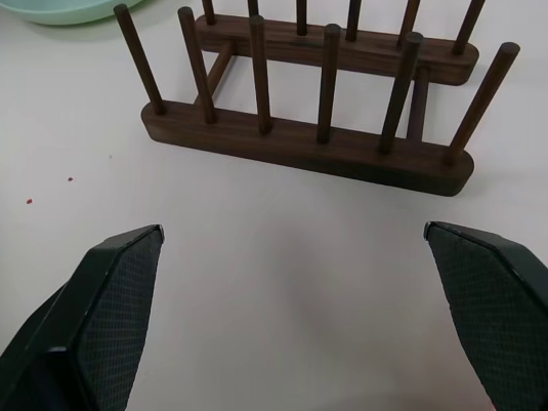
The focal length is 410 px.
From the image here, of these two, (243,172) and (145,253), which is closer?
(145,253)

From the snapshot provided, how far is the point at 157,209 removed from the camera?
23.9 cm

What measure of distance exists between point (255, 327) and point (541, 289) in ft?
0.49

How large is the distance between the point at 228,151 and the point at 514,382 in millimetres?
203

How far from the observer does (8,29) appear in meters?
0.33

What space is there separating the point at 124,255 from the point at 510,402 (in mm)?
76

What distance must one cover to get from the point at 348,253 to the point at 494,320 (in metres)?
0.14

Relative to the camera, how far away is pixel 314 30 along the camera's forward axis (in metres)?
0.29

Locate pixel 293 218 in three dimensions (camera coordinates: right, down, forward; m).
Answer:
(0.011, 0.008, 0.231)

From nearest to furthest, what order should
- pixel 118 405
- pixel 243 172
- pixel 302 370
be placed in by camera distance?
pixel 118 405, pixel 302 370, pixel 243 172

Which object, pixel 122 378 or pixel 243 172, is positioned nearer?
pixel 122 378

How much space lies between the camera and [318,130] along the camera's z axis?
0.760ft

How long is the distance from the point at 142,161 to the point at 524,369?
9.20 inches

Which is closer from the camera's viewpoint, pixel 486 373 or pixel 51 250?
pixel 486 373

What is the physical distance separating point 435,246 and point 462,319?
0.84 inches

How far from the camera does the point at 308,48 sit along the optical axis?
0.29m

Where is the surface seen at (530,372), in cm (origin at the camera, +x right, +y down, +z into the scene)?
(4.2, 2.8, 6.9)

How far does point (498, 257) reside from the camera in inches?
3.09

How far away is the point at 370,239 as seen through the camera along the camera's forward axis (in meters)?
0.22

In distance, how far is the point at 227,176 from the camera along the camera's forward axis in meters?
0.25

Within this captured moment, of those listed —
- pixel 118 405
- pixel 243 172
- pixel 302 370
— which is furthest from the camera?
pixel 243 172

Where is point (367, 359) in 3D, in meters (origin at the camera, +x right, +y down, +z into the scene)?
(0.043, 0.071, 0.190)

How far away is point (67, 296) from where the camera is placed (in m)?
0.07
